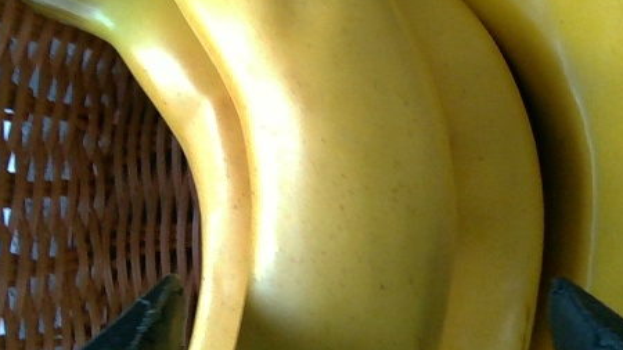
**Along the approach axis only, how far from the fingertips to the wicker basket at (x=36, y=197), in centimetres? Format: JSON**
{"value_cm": 5.7}

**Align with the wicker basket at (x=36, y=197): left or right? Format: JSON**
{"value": "left"}

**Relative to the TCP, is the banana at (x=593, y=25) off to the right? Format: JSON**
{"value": true}

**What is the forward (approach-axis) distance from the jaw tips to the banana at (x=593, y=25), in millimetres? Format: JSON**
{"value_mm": 38}

